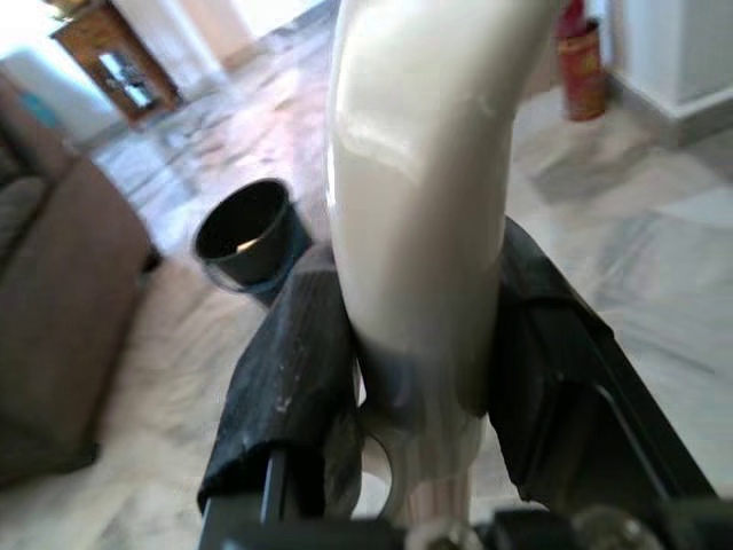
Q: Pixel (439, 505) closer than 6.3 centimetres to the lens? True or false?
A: false
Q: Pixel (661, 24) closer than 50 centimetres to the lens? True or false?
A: false
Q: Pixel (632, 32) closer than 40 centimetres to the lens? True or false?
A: false
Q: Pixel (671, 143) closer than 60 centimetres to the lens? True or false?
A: false
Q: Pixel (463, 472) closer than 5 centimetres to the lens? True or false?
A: false
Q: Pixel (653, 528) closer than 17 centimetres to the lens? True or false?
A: true
